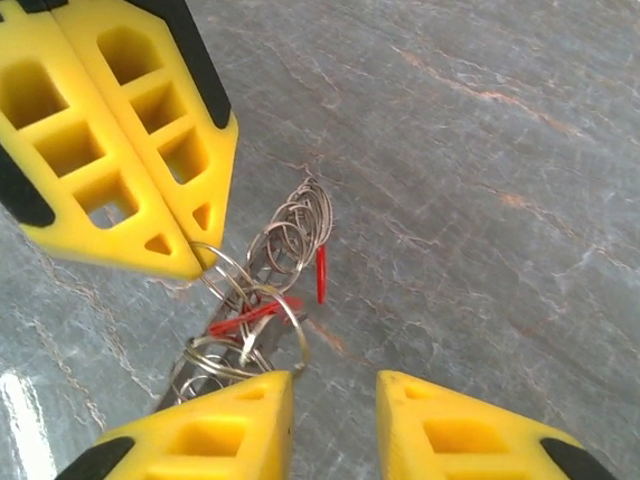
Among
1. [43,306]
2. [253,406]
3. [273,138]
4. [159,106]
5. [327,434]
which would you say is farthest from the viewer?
[273,138]

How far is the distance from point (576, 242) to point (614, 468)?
0.140m

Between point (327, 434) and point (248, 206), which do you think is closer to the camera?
point (327, 434)

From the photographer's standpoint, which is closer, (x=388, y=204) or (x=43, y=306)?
(x=43, y=306)

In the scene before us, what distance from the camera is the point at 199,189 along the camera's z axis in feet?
0.338

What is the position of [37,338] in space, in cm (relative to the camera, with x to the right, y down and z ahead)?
(-15.2, 5.3, 24.1)

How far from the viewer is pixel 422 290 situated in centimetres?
27.0

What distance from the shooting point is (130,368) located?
9.29 inches

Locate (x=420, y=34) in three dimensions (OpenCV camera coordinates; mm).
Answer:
(96, -197, 409)

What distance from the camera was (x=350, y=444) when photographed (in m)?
0.223

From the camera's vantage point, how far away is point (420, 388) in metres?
0.082

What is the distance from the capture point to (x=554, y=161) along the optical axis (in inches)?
13.15

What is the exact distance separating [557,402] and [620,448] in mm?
36

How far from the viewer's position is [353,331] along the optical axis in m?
0.254

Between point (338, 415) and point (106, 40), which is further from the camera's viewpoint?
point (338, 415)

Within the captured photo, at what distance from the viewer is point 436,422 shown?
0.070 meters

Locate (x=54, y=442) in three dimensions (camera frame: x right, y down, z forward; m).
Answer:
(-0.128, 0.097, 0.217)

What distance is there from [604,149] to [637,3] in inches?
10.34

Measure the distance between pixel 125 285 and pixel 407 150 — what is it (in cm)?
21.5

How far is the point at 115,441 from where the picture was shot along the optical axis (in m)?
0.065

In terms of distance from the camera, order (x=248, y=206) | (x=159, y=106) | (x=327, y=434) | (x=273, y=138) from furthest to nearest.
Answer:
1. (x=273, y=138)
2. (x=248, y=206)
3. (x=327, y=434)
4. (x=159, y=106)

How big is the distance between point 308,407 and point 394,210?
0.140 metres

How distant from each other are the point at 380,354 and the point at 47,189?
0.200 meters
